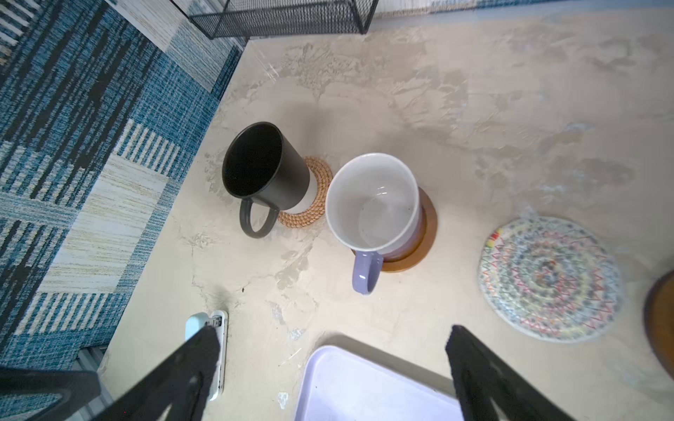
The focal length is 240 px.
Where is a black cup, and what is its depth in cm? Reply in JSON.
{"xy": [262, 171], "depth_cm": 33.2}
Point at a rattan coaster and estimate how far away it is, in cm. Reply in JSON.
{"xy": [317, 204], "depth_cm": 34.2}
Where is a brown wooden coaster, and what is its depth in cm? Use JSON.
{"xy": [427, 230], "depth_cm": 26.9}
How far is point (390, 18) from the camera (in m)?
0.402
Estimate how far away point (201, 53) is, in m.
0.531
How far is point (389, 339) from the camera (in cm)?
26.3
